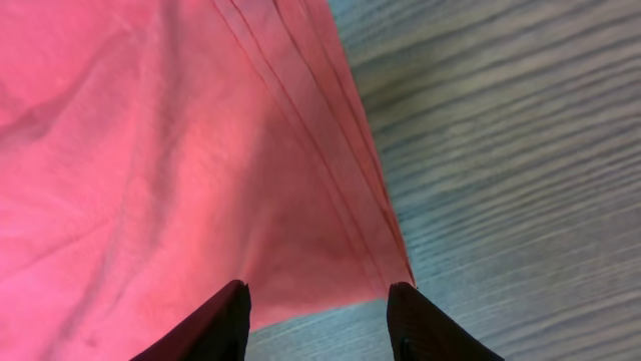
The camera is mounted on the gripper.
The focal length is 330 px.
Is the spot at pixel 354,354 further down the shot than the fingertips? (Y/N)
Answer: Y.
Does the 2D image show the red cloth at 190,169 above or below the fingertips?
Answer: Above.
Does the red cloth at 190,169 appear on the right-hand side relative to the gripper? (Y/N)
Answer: N.
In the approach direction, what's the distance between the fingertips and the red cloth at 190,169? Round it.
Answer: Around 0.07 m.
